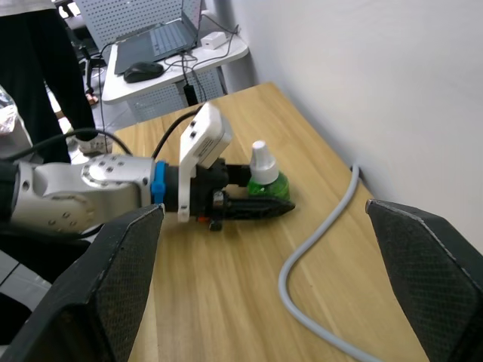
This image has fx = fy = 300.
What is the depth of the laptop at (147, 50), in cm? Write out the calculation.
Actual span ≈ 29.0 cm
Opposite edges: (115, 72), (200, 16)
Apparent span = sqrt((200 - 115)^2 + (72 - 16)^2) = 102 px
Depth = focal length * actual span / apparent span = 300 * 29.0 / 102 = 85.3 cm
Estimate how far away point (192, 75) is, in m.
0.741
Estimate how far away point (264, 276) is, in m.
0.260
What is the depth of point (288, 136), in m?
0.409
